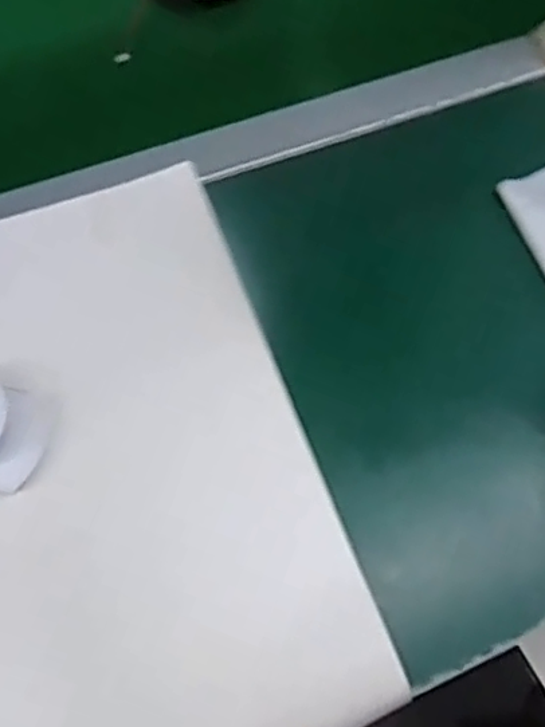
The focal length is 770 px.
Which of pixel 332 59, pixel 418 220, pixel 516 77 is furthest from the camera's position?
pixel 332 59

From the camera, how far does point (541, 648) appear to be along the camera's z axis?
812mm

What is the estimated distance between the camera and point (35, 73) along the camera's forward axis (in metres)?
0.56

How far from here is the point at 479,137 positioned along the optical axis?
551mm

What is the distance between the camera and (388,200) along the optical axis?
52.2 centimetres

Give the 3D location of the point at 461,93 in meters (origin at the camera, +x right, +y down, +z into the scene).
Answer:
(0.144, -0.206, 0.565)

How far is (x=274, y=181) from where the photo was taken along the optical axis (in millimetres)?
528

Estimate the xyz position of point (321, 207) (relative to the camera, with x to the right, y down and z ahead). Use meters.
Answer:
(0.034, -0.108, 0.520)

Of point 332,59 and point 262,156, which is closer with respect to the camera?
point 262,156

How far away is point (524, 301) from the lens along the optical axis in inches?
20.06

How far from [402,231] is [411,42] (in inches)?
22.26

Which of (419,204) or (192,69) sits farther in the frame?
(192,69)

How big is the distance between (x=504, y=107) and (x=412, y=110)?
73 millimetres

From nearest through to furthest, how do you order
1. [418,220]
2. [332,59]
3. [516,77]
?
[418,220] → [516,77] → [332,59]

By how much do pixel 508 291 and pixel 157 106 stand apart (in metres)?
0.31

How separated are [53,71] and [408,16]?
565 mm

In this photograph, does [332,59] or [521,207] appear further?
[332,59]

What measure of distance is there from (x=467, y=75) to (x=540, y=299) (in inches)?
7.54

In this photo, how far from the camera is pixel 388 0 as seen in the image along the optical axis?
3.069 ft

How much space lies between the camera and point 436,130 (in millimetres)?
548

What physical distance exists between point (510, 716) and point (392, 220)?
624 mm

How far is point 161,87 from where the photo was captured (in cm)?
59.9

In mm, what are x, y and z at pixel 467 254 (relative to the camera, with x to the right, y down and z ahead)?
(135, -76, 519)
